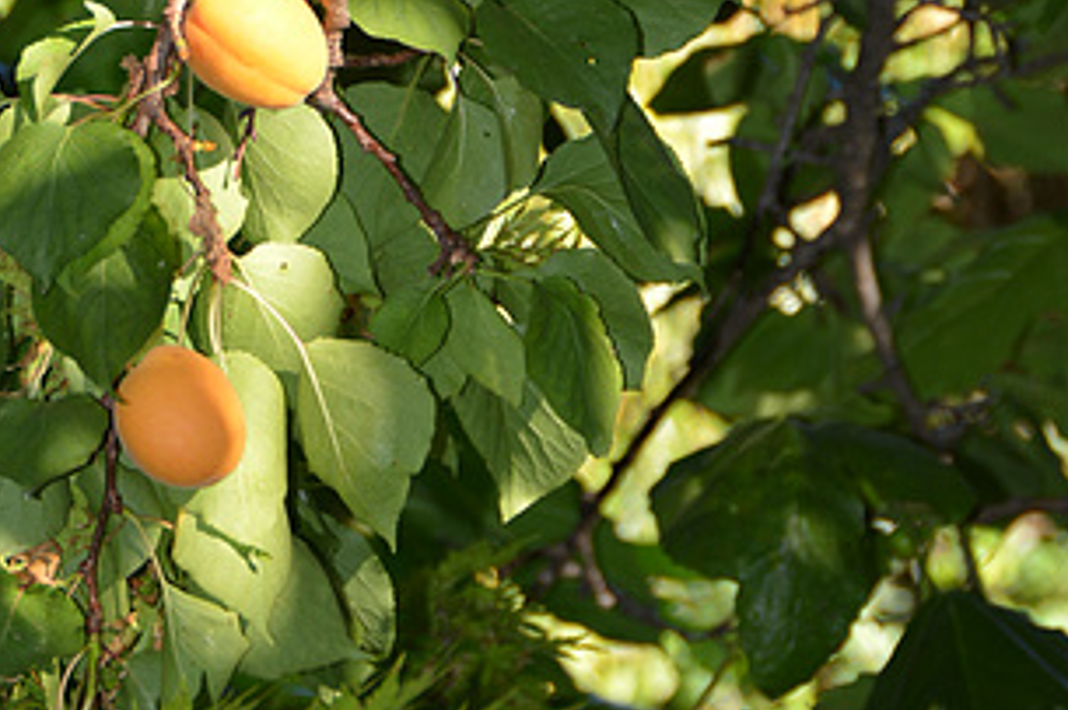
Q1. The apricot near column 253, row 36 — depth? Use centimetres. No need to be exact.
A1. ~89cm

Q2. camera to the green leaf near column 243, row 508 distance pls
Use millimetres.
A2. ~947mm

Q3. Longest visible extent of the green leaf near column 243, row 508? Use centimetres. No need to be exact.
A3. ~9cm

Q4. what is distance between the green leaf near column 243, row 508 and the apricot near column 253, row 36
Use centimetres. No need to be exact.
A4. ~16cm

